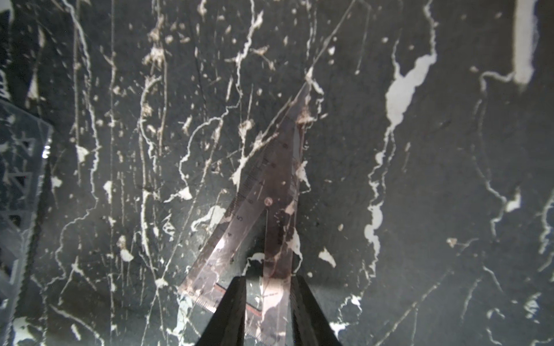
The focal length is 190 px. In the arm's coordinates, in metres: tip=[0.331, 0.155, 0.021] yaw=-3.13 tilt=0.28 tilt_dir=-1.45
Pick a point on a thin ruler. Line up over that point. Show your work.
Thin ruler: at (280, 228)
Spot straight below the gripper: (278, 273)
Gap right in the picture ≈ 0.001 m
Gap up in the picture ≈ 0.024 m
Picture right, in the arm's axes = (cos(yaw), sin(yaw)) = (cos(-3.13), sin(-3.13)) = (-1.000, -0.012)
Picture up, in the arm's axes = (-sin(yaw), cos(yaw)) = (0.012, -1.000)
Move = gap right * picture right + gap up * picture up = 0.001 * (-1.000, -0.012) + 0.024 * (0.012, -1.000) = (-0.001, -0.024) m
Goal = tip + move = (0.331, 0.155) + (-0.001, -0.024) = (0.330, 0.131) m
Distance to move = sqrt((-0.001)^2 + (-0.024)^2) = 0.024 m
Lined up before moving (within 0.02 m)? 0.024 >= 0.02, so no
